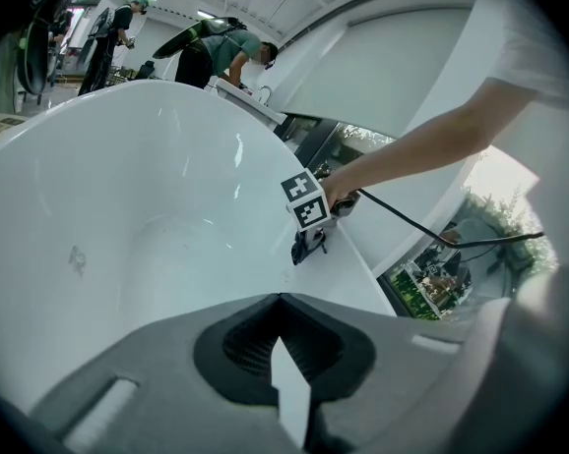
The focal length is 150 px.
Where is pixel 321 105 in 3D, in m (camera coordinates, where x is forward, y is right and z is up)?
(0.890, 0.276, 0.886)

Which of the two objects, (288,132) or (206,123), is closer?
(206,123)

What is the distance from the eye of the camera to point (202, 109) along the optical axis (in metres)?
0.50

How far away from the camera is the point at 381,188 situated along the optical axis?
1.214 ft

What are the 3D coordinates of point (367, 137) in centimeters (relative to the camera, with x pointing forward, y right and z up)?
(84.6, 56.9, 60.8)

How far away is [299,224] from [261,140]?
0.60m

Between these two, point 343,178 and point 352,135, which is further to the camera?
point 352,135

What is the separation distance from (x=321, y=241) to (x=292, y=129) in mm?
1588

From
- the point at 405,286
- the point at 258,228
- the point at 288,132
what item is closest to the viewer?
the point at 258,228

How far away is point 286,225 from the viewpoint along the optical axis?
1.665 feet

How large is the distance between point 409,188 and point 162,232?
2.754 feet

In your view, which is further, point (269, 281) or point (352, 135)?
point (352, 135)

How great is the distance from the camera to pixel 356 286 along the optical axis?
299mm

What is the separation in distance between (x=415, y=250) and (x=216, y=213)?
43.98 inches

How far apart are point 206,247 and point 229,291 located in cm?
21.3

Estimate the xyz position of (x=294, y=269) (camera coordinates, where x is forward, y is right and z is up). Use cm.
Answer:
(43.6, 3.1, -12.8)

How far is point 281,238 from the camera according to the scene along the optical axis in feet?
1.68

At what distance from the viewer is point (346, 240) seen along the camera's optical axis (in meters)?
0.36

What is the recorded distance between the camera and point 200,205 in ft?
2.03

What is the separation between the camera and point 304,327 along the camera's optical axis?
0.08m

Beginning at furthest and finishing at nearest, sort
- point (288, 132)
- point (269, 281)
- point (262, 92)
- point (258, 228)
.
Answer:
point (288, 132), point (262, 92), point (258, 228), point (269, 281)

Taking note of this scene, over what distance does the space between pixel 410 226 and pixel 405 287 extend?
0.96m

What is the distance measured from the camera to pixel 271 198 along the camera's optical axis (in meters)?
0.60
